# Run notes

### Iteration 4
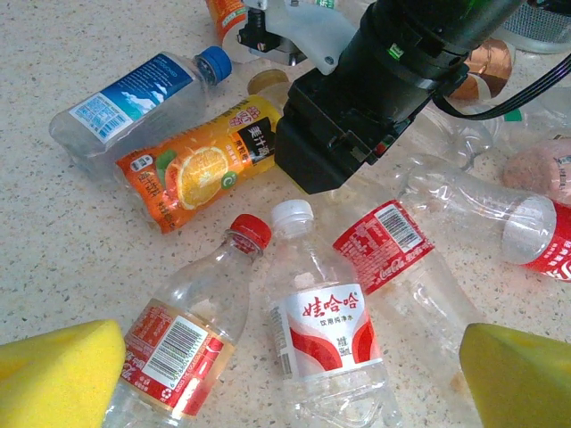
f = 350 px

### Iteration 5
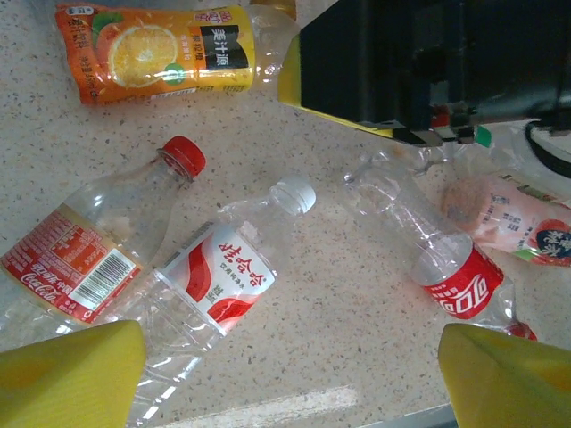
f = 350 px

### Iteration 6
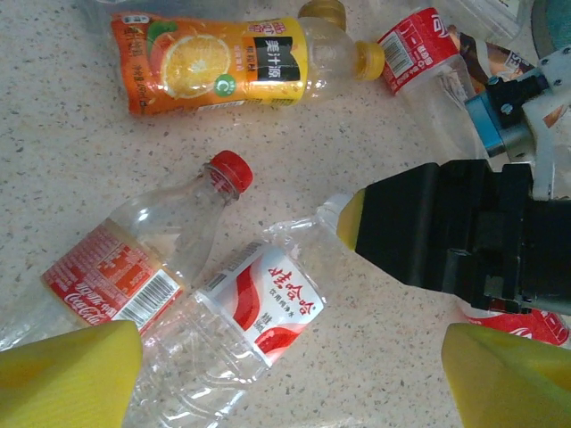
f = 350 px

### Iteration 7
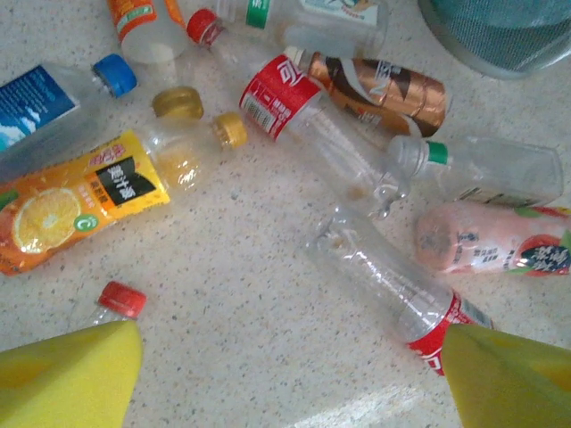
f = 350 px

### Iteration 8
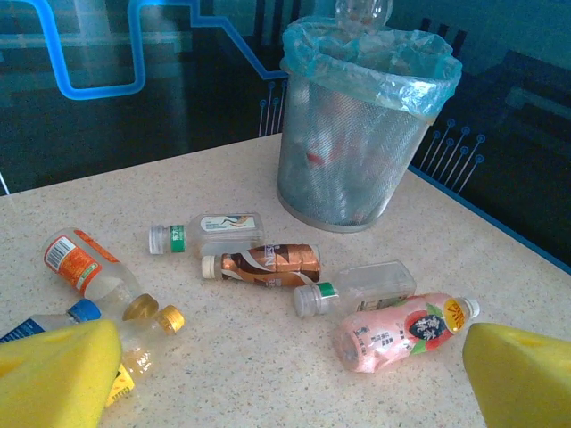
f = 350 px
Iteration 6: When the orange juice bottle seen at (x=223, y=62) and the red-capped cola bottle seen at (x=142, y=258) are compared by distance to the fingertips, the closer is the red-capped cola bottle.
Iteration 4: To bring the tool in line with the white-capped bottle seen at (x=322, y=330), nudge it right.
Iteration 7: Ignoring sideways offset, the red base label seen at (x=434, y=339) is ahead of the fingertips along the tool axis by 13cm.
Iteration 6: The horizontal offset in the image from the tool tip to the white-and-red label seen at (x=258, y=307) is 2cm left.
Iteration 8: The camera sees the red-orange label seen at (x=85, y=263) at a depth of 41cm.
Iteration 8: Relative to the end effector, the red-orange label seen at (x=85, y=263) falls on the left.
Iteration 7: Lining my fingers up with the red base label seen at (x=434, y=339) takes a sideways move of 11cm right.
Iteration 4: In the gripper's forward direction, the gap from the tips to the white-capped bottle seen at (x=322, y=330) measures 8cm.
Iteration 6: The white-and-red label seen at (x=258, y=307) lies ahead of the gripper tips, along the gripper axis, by 8cm.
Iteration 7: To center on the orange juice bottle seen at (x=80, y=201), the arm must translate left.
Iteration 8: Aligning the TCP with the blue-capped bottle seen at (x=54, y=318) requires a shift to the left.
